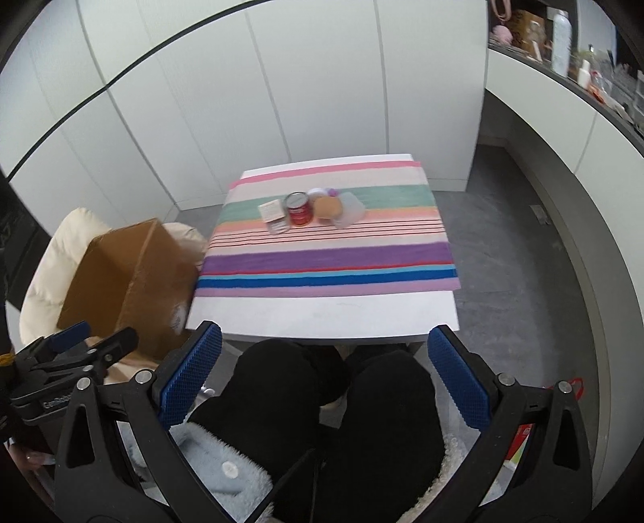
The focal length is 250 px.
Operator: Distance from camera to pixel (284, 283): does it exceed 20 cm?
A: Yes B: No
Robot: A
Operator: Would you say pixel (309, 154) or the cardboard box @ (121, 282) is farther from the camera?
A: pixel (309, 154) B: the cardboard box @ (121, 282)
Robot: A
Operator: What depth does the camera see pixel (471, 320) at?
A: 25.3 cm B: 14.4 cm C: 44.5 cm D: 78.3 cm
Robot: D
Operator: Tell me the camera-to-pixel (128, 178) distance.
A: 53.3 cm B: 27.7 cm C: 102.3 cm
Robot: C
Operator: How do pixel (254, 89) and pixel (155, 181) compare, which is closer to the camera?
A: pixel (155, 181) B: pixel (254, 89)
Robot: B
